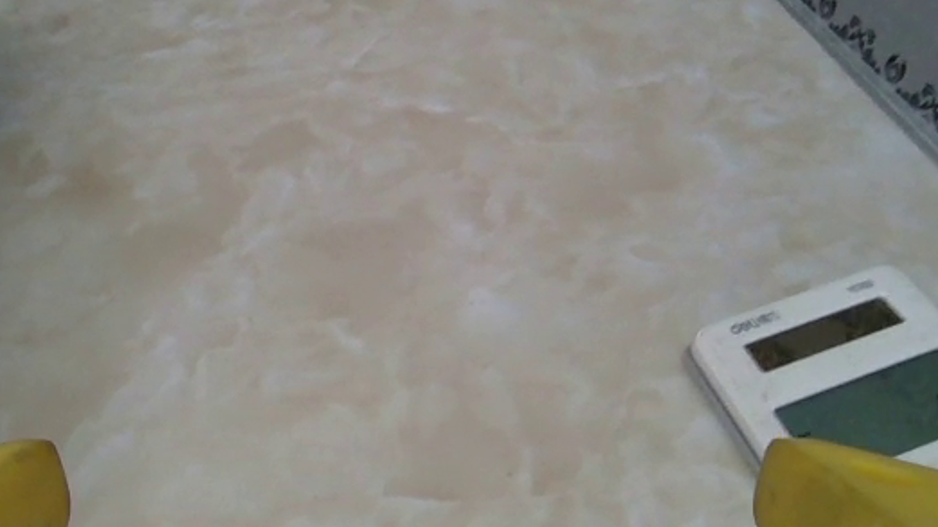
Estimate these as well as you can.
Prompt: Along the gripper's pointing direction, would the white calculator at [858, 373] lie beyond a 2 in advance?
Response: yes

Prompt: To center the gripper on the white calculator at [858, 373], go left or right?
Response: right

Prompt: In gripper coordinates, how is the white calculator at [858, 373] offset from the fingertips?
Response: right: 5.3 in; down: 2.5 in; forward: 3.8 in

